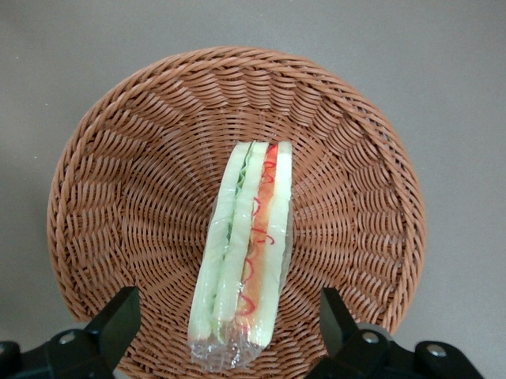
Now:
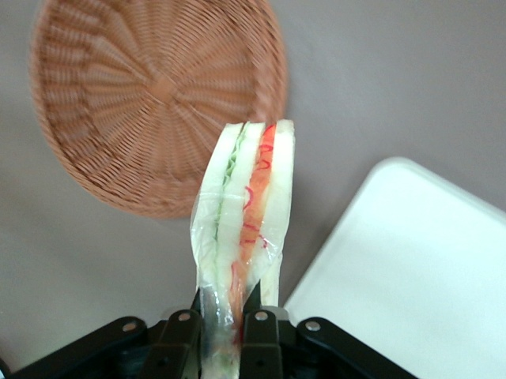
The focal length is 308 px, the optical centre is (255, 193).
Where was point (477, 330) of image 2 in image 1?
out of view
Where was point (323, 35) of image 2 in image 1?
[442, 238]
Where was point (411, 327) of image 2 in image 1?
out of view
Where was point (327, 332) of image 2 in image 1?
on the gripper
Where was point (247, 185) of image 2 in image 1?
moved
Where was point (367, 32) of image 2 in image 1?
[488, 254]
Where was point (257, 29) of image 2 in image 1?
[393, 231]
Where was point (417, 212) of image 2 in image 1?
out of view
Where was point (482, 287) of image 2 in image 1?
out of view
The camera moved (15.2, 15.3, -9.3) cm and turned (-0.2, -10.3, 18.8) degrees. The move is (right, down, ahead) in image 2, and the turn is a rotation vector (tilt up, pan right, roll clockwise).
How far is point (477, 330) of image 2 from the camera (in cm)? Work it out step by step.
In image 1: out of view, so can't triangulate
Depth ≈ 37.8 cm
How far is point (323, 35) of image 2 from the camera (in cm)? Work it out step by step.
In image 1: (442, 238)
Lens distortion: small
Corrected for the turn = (442, 238) rotated by (0.2, 10.3, -18.8) degrees = (533, 162)
Shift in x = 533 − 323 = 210 px
Pixels from centre = 533 − 255 = 278 px
Depth = (focal length × move right − pixels from centre × move ahead) / shift = (308 × 15.2 − 278 × (-9.3)) / 210 = (4681.6 − (-2585.4)) / 210 = 7267 / 210 = 34.6 cm
